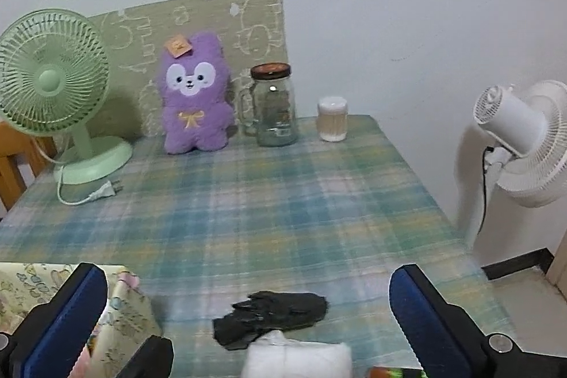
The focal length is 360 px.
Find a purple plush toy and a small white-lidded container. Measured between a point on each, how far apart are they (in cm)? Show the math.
Purple plush toy: at (197, 115), depth ≈ 63.3 cm
Small white-lidded container: at (331, 107), depth ≈ 61.7 cm
Offset in the image plane ≈ 24.1 cm
Depth offset = 63.3 − 61.7 = 1.6 cm
Straight-line distance = √(offset in the image plane² + depth offset²) = √(24.1² + 1.6²) = 24.2 cm
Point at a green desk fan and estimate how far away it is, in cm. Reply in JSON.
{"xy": [50, 63], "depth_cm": 47.8}
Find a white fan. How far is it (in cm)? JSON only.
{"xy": [542, 128], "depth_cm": 54.2}
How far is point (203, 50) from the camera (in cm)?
64.2
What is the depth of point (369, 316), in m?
0.312
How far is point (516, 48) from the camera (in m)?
0.657
